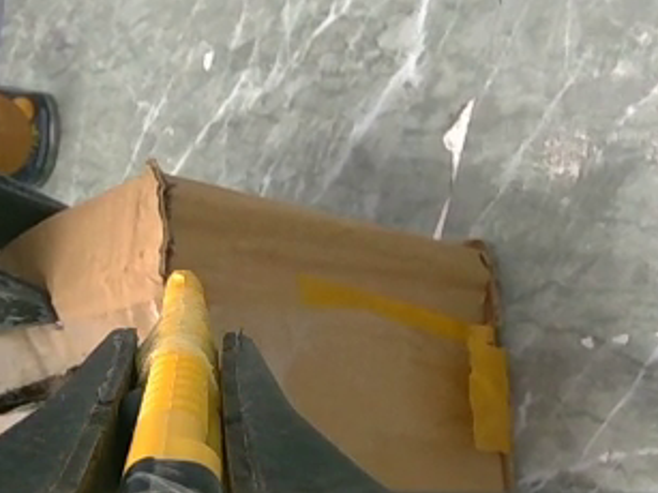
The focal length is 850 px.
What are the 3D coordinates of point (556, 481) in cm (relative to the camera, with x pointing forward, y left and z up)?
(28.7, -7.3, -7.7)

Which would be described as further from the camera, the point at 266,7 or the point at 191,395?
the point at 266,7

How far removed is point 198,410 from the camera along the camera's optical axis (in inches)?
4.19

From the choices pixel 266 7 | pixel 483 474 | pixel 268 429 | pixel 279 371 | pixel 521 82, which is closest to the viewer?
pixel 268 429

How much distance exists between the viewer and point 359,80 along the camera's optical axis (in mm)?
365

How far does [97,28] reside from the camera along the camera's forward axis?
0.549 meters

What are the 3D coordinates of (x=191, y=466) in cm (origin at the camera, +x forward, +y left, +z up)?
(9.3, 1.5, -2.4)

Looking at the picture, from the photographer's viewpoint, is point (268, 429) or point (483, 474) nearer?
point (268, 429)

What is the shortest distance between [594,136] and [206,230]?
0.136 meters

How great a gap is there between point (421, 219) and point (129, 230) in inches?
5.49

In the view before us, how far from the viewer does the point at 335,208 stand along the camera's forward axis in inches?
14.61

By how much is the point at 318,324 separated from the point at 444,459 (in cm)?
6.3

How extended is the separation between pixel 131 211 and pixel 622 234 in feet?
0.501

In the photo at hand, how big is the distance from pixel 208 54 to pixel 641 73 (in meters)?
0.243

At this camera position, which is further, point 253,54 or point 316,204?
point 253,54

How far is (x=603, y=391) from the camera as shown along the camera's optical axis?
0.277 meters

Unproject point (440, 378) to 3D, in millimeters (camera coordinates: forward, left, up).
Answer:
(275, -35, -42)

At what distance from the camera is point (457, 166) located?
0.325 metres

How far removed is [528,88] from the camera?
30.5 centimetres

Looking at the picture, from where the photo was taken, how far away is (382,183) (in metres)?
0.351

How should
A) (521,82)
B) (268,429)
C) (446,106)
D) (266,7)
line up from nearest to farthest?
1. (268,429)
2. (521,82)
3. (446,106)
4. (266,7)

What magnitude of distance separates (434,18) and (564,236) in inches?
4.12

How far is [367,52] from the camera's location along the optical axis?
0.363 m
